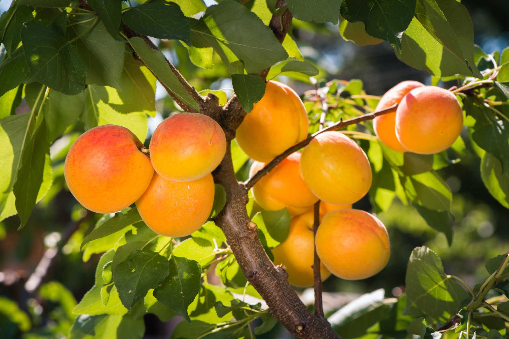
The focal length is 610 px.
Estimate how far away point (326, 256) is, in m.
0.384
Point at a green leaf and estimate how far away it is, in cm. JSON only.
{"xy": [30, 174], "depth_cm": 36.4}
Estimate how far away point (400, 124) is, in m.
0.386
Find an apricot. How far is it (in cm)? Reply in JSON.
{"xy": [107, 168], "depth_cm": 30.8}
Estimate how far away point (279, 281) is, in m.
0.354
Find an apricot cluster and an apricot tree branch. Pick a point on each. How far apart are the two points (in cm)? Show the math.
Apricot cluster: pixel (311, 185), depth ≈ 38.2 cm
Apricot tree branch: pixel (309, 139), depth ≈ 39.0 cm
Offset across the image ≈ 2.9 cm
Depth offset = 39.0 - 38.2 = 0.8 cm
Distance = sqrt(offset across the image^2 + depth offset^2) = sqrt(2.9^2 + 0.8^2) = 3.0 cm
